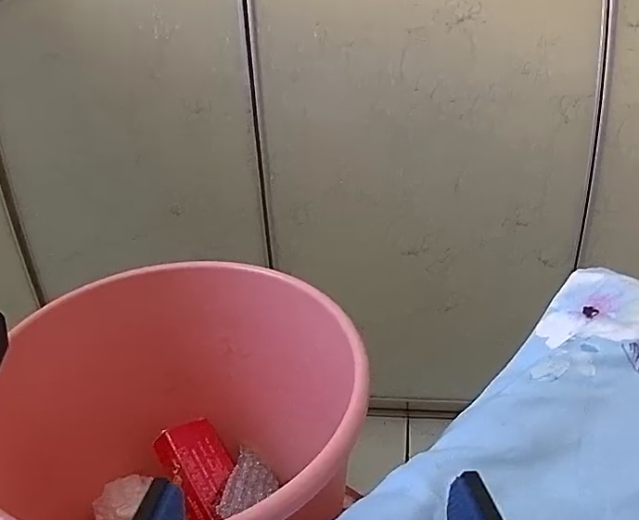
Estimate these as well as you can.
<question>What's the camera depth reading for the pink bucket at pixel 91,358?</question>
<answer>About 14.1 in.</answer>
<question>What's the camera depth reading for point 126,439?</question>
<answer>About 15.2 in.</answer>
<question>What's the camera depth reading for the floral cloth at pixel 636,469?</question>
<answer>About 8.6 in.</answer>
